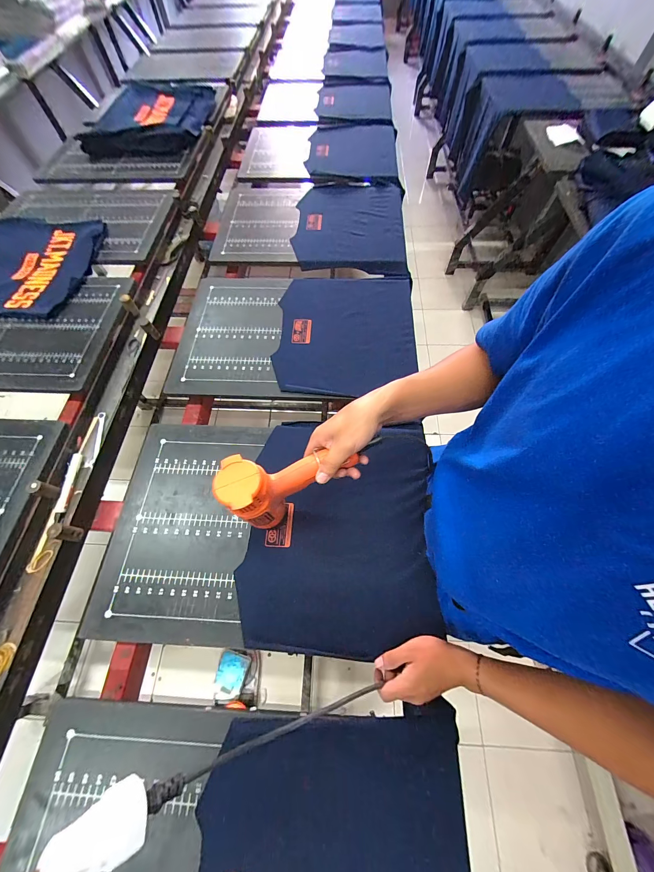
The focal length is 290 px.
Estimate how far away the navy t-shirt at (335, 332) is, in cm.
76.0
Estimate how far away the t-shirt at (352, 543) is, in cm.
54.0
